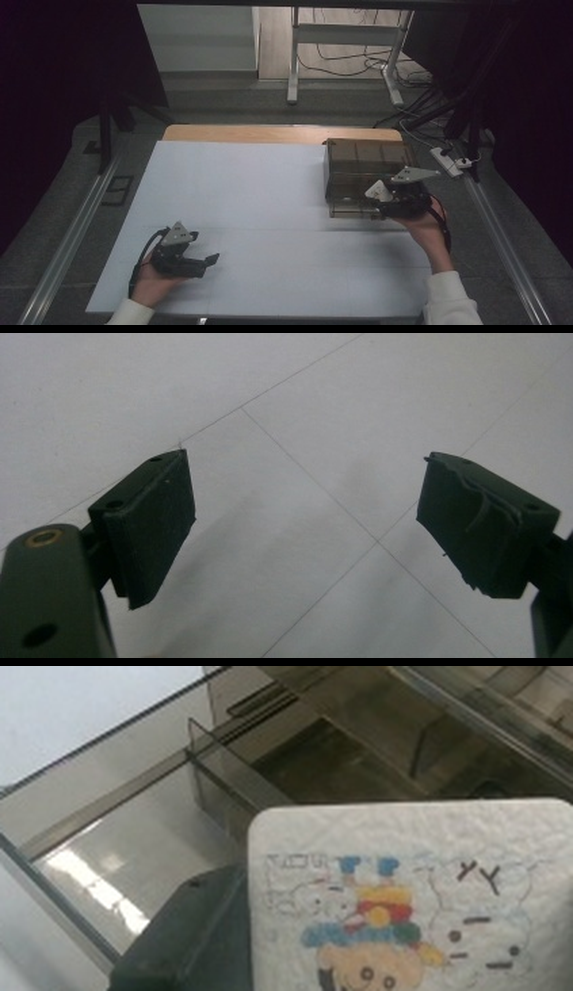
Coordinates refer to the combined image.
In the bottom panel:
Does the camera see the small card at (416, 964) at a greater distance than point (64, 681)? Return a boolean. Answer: False
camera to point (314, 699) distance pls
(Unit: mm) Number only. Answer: 160
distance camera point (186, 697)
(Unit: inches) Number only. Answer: 7.3
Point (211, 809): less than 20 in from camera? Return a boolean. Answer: True
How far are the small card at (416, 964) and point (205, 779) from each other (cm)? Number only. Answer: 13.8
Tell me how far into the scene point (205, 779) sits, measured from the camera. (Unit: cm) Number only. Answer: 20.8
